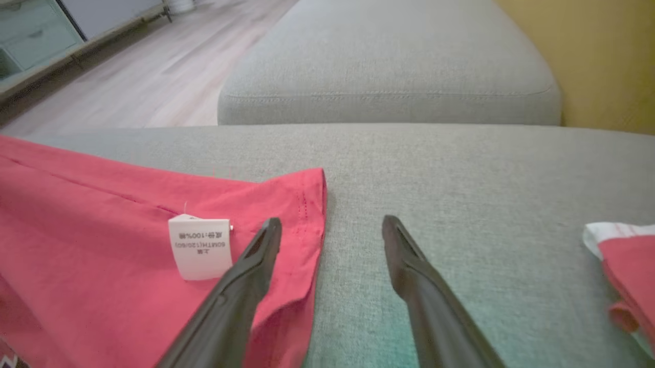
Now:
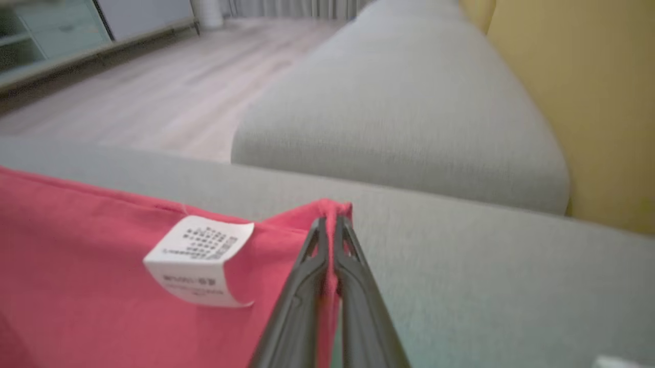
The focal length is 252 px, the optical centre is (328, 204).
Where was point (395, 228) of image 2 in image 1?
[381, 149]
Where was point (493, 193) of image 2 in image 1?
[482, 118]
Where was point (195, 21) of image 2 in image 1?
[165, 8]
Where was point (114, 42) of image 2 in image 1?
[87, 41]
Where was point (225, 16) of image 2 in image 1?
[194, 0]
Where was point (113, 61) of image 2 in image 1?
[89, 62]
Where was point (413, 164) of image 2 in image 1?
[399, 100]
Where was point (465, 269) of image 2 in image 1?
[451, 172]
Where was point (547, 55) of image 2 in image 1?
out of view
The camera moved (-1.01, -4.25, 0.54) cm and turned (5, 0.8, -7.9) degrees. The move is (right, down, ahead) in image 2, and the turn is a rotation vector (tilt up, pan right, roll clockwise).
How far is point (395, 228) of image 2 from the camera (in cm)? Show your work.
Match in image 1: (381, 149)
Lens distortion: small
Without the rotation = (381, 149) rotated by (-5, -0.8, 7.9) degrees = (382, 179)
Shift in y = 179 - 228 = -49 px
Pixels from centre = 179 - 204 = -25 px
Depth = (focal length * move down - pixels from centre * move ahead) / shift = (252 * (-4.25) - (-25) * 0.54) / (-49) = (-1071 - (-13.5)) / (-49) = -1057.5 / (-49) = 21.6 cm
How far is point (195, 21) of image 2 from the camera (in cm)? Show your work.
Match in image 1: (165, 8)
Lens distortion: too large to triangulate
Depth: about 236.8 cm
